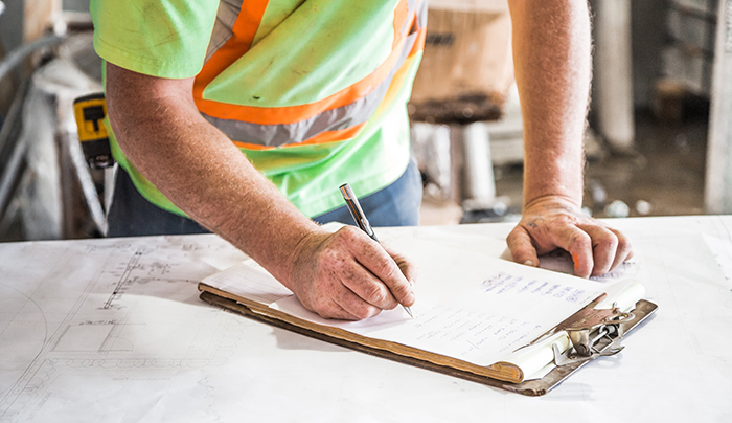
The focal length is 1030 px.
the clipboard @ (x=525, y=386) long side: 29cm
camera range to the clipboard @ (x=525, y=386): 67cm
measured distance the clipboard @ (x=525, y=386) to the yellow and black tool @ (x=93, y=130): 52cm
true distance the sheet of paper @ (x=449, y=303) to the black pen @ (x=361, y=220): 9cm
